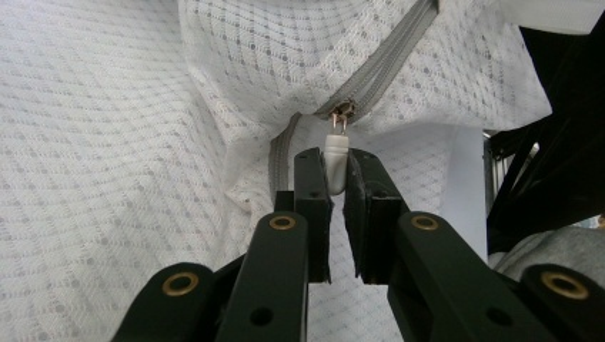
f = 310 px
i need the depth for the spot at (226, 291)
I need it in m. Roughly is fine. 0.06 meters
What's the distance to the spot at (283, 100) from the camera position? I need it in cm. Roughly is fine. 11 centimeters
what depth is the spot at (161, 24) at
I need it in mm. 160 millimeters
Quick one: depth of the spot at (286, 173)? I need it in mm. 136 millimeters
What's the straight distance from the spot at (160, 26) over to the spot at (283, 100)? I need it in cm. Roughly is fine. 10 centimeters
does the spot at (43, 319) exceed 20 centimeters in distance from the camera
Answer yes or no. no
